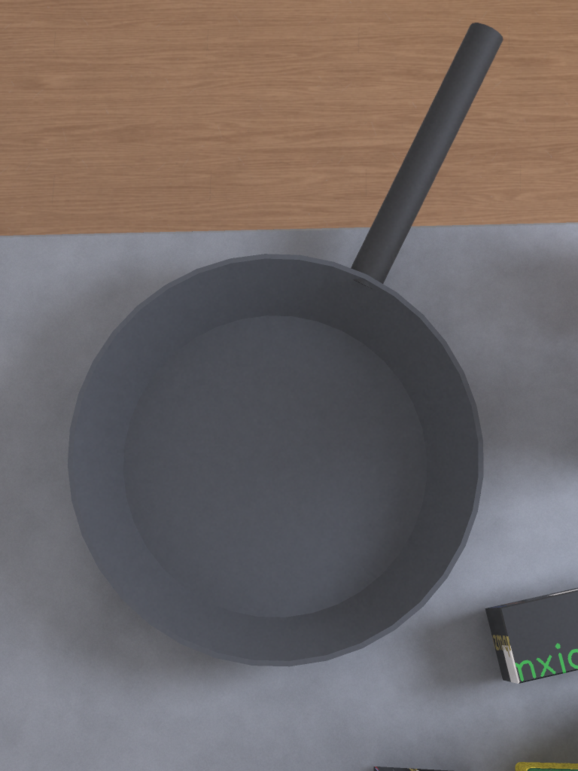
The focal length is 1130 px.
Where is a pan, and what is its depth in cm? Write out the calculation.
Location: (286, 438)
Edges: (258, 254), (477, 513)
Apparent span = √((477 - 258)² + (513 - 254)²) = 339 px
Actual span ≈ 19.9 cm
Distance from the camera = focal length × actual span / apparent span = 1130 × 19.9 / 339 = 66.3 cm
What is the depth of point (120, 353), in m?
0.67
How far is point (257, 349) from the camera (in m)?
0.71
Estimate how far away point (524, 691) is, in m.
0.67
